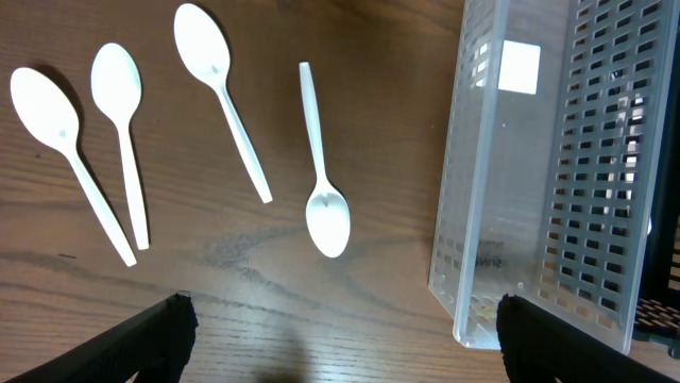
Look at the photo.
How far must the end effector move forward until its tips are level with the white spoon at (117, 83)? [mm] Digits only.
Answer:
214
does the gripper need to shift right to line up with the white spoon at (117, 83)
(yes/no)
Answer:
no
Robot, how far up or down in your own frame do you need to shift to line up with the white spoon at (117, 83)? [mm]
Answer:
30 up
